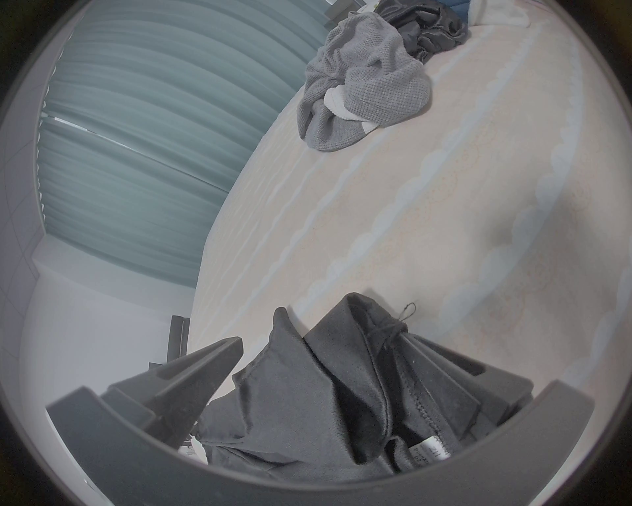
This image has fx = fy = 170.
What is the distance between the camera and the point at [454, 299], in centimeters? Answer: I'd estimate 7.5 centimeters.
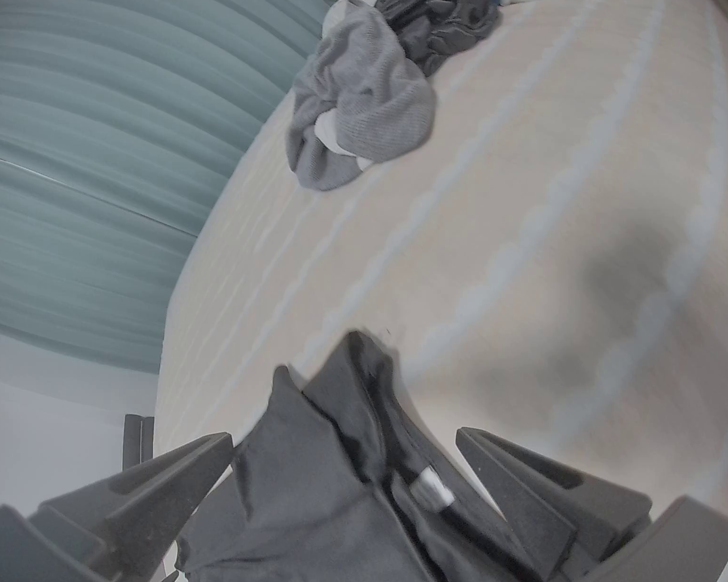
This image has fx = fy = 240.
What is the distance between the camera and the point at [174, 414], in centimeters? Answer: I'd estimate 50.1 centimeters.
